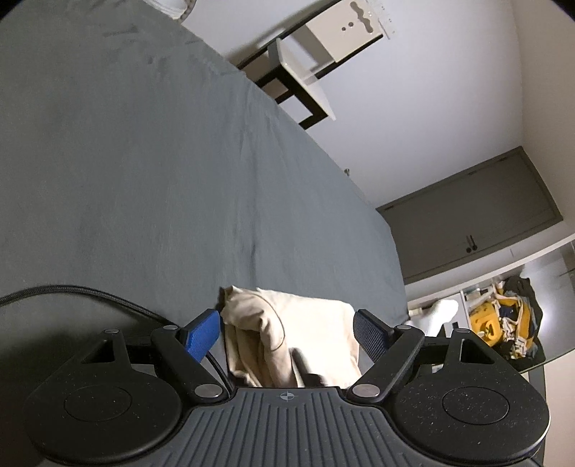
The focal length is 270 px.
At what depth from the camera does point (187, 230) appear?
0.637 ft

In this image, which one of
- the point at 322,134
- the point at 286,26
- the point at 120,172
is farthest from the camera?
the point at 322,134

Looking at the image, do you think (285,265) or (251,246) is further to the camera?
(285,265)

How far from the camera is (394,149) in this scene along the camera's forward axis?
197.9cm

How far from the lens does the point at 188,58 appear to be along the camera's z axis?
260 millimetres

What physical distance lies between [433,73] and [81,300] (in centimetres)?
201.7

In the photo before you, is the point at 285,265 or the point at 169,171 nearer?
the point at 169,171

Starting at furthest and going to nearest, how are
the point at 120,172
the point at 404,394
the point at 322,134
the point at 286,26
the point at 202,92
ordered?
the point at 322,134, the point at 286,26, the point at 202,92, the point at 120,172, the point at 404,394

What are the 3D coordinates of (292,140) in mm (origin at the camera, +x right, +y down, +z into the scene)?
(14, -185, 429)

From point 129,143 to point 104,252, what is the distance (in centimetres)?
8.9

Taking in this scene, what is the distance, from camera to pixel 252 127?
33.2 centimetres

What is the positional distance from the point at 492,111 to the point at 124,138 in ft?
8.21

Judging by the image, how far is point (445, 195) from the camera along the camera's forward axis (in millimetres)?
2327

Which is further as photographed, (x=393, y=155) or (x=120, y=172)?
(x=393, y=155)

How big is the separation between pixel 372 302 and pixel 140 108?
1.588ft

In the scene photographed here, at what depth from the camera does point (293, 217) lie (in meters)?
0.34

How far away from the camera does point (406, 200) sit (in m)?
2.60

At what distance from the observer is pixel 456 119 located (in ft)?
5.37

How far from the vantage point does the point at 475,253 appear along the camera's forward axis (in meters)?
2.02

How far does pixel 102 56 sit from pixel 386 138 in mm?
2087

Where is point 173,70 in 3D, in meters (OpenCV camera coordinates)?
(-0.123, -0.200, 0.232)

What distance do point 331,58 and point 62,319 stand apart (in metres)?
1.64

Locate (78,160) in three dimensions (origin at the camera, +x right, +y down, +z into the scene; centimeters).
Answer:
(-13.3, -5.8, 12.9)
